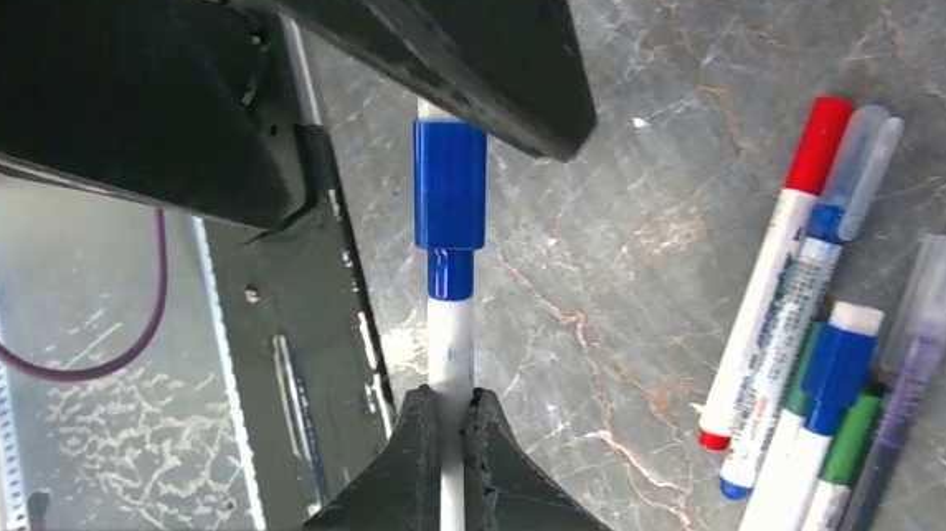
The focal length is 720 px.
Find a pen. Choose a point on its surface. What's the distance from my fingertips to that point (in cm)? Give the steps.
Where the fingertips would meet: pixel (457, 404), depth ≈ 15.0 cm
Pen: pixel (831, 111), depth ≈ 22.4 cm
Ahead = object depth - fingertip depth = 22.4 - 15.0 = 7.4 cm
Right of the fingertips ≈ 11.7 cm
Down from the fingertips ≈ -8.4 cm
Distance = √(ahead² + right² + down²) = √(7.4² + 11.7² + (-8.4)²) = 16.2 cm
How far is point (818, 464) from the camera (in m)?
0.225
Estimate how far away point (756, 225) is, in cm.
24.8
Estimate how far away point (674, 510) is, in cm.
26.9
